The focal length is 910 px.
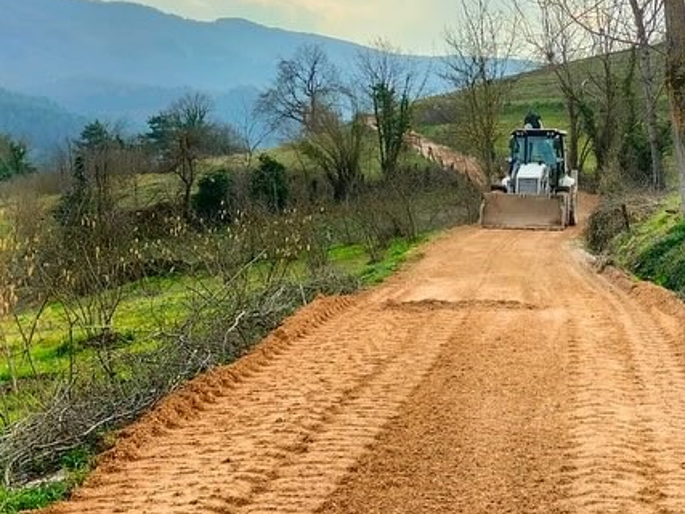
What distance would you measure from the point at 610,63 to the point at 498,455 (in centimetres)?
4021

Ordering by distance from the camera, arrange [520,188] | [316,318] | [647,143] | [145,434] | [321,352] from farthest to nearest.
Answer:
1. [647,143]
2. [520,188]
3. [316,318]
4. [321,352]
5. [145,434]

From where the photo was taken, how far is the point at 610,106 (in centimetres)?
4185

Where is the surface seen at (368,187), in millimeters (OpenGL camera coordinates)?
(1128, 2948, -38832)

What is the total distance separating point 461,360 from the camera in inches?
393

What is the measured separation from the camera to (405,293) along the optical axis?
15452 mm

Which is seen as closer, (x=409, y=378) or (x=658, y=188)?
(x=409, y=378)

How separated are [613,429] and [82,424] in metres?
4.58

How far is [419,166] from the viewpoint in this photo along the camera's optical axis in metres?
50.2

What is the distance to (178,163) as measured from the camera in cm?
5188

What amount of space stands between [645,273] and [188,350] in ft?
34.2

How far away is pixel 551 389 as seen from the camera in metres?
8.55

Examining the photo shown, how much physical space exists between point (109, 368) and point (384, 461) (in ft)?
14.0

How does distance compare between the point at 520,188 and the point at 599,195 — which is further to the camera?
the point at 599,195

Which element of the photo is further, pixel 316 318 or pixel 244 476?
pixel 316 318

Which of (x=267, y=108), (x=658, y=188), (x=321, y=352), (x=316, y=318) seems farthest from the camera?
(x=267, y=108)

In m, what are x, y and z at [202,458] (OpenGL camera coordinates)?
(-1.05, -1.55, -7.30)

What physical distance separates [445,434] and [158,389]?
11.1 feet

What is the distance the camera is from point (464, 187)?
41.7 meters

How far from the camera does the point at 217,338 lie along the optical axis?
1151 cm

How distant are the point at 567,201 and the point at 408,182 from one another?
9554mm

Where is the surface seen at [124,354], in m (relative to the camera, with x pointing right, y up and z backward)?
(-2.91, -1.31, -13.05)

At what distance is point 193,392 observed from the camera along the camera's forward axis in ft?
30.1
